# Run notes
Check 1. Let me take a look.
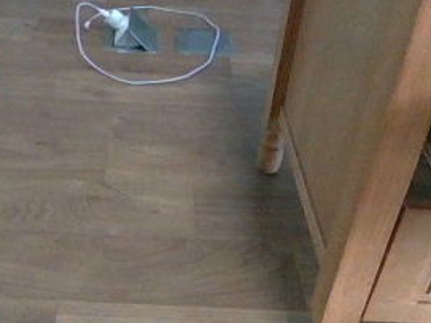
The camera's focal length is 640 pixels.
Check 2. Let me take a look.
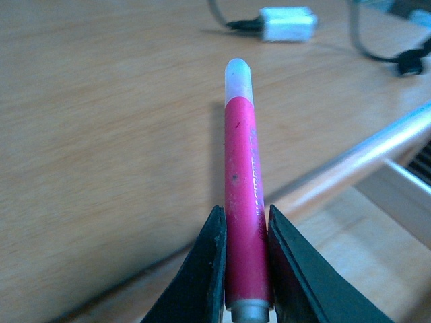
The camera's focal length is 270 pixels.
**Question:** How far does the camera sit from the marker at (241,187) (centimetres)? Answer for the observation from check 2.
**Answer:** Approximately 10.3 cm.

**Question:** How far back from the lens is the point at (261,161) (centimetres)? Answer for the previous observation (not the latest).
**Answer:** Approximately 102.1 cm.

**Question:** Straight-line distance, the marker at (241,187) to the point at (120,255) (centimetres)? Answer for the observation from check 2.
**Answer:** Approximately 6.4 cm.

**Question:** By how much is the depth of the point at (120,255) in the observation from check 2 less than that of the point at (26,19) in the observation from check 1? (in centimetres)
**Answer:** 125.6 cm.

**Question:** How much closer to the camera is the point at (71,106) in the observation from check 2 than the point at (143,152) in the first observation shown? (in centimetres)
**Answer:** 84.1 cm.

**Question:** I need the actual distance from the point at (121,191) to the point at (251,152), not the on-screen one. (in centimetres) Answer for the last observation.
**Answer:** Approximately 7.3 cm.

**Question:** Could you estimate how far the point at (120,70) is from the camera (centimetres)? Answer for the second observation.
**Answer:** Approximately 23.0 cm.

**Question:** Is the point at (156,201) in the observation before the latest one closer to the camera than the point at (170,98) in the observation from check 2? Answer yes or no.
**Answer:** No.

